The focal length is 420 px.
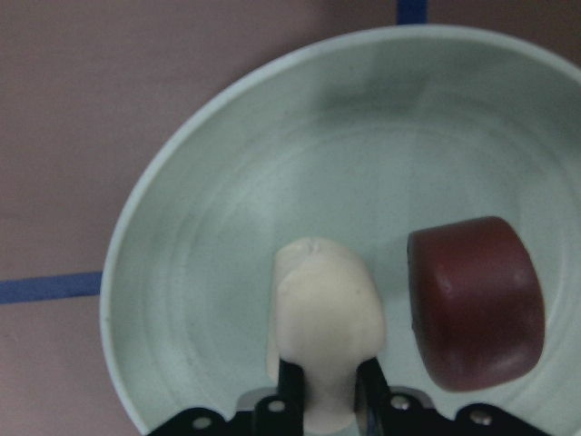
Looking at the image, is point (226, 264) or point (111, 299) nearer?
point (111, 299)

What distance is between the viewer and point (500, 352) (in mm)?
131

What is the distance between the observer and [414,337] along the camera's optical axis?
6.91 inches

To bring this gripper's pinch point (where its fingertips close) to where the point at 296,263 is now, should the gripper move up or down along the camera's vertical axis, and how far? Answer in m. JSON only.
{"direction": "up", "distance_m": 0.043}

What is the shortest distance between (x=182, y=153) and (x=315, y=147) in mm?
45

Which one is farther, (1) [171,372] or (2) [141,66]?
(1) [171,372]

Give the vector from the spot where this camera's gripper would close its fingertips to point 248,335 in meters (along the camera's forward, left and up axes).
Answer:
(0.009, 0.030, 0.011)

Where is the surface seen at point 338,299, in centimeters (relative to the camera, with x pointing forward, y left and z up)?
(13.5, -1.4, -2.6)

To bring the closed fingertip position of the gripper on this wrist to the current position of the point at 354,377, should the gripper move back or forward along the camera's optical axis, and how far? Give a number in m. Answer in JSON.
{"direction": "back", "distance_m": 0.025}

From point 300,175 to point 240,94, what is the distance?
41 millimetres

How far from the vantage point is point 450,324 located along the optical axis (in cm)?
13.0

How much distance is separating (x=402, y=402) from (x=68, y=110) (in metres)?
0.136

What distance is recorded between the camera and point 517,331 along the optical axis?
0.424 feet

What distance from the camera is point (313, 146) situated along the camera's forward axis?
5.62 inches

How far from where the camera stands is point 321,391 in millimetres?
136

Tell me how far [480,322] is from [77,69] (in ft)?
0.488

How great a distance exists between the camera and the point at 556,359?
17.6 cm

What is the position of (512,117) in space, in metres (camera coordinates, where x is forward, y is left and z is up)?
(0.138, -0.072, 0.033)

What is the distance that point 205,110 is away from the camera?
114mm

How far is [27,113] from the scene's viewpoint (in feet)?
0.447

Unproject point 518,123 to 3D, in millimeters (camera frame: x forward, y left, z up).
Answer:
(140, -75, 31)

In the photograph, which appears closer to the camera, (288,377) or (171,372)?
(288,377)

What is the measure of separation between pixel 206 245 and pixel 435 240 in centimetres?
7.9

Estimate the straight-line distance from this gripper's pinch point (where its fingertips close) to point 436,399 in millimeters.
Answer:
63

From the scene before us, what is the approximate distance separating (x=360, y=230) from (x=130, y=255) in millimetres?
81
